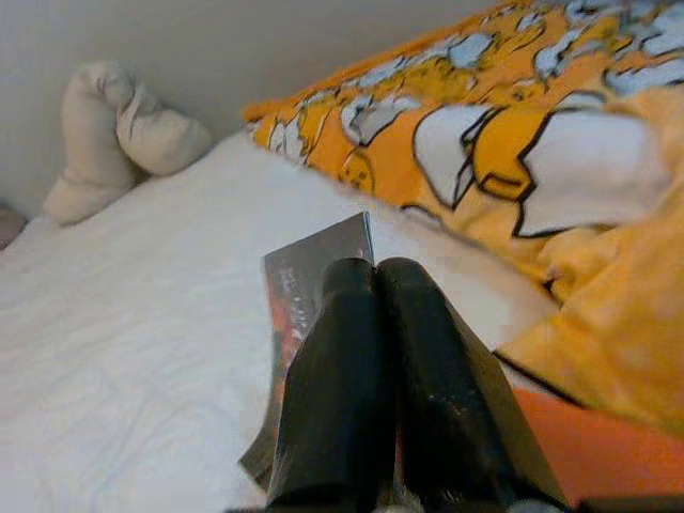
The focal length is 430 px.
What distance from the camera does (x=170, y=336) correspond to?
0.491 meters

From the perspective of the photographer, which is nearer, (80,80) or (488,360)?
(488,360)

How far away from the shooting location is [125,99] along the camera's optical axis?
1.045 m

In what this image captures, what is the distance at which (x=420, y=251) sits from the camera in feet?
1.377

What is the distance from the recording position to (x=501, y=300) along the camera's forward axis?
1.070ft

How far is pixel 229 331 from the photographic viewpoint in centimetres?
44.8

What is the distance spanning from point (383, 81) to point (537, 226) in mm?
729

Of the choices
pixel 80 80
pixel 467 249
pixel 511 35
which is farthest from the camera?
pixel 80 80

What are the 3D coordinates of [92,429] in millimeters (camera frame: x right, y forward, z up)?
(-243, 413, -174)

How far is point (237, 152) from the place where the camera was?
100.8cm

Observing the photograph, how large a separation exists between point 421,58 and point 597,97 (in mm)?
547

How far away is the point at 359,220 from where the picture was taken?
0.468ft

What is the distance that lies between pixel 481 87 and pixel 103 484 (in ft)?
2.330

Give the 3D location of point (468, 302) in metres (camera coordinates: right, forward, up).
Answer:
(0.100, 0.339, -0.042)

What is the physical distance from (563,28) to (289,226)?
1.905 ft

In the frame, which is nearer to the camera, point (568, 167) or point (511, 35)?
point (568, 167)

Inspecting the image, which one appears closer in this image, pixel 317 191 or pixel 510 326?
pixel 510 326

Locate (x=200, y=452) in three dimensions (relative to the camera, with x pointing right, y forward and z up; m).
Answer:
(-0.111, 0.332, -0.158)

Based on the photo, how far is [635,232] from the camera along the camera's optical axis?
0.684 ft

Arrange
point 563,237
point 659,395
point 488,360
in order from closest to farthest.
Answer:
point 488,360
point 659,395
point 563,237

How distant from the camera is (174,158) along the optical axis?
1051 millimetres

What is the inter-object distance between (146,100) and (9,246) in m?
0.584

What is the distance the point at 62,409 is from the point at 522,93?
2.312 ft
